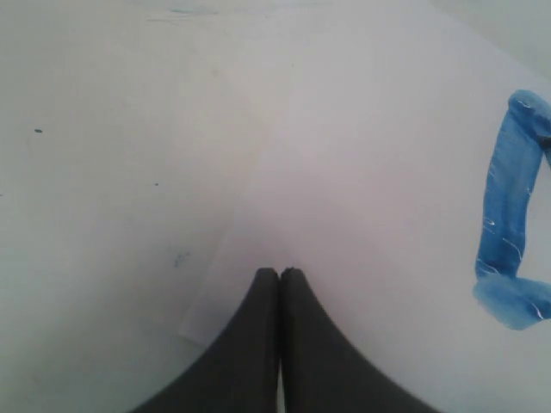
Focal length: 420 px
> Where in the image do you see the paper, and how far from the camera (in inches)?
(362, 188), 6.5 in
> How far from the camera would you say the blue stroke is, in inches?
7.4 in
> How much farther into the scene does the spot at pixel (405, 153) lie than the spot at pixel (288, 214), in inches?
1.3 in
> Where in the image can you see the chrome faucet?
I don't see any chrome faucet in this image.
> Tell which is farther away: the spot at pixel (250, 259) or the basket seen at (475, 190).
I don't see any basket in this image.
